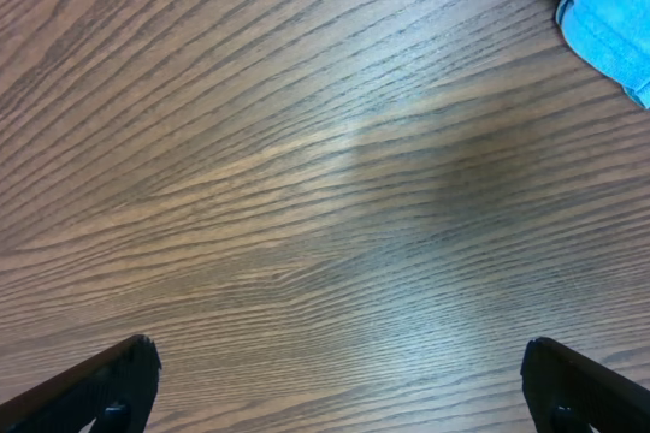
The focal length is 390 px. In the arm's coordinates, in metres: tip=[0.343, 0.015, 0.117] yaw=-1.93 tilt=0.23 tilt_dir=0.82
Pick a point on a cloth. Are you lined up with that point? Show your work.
Cloth: pixel (644, 40)
Where the gripper would land: (391, 203)
Gap right in the image ≈ 0.101 m
Gap up in the image ≈ 0.080 m
Image right, in the arm's axes = (cos(yaw), sin(yaw)) = (cos(-1.93), sin(-1.93)) = (-0.352, -0.936)
Image up, in the arm's axes = (-sin(yaw), cos(yaw)) = (0.936, -0.352)
Move = gap right · image right + gap up · image up = 0.101 · (-0.352, -0.936) + 0.080 · (0.936, -0.352) = (0.039, -0.123) m
Target = tip + move = (0.343, 0.015) + (0.039, -0.123) = (0.382, -0.108) m
Length of the move = √(0.039² + (-0.123)²) = 0.129 m
Lined up (within 0.02 m)? 0.129 ≥ 0.02, so no
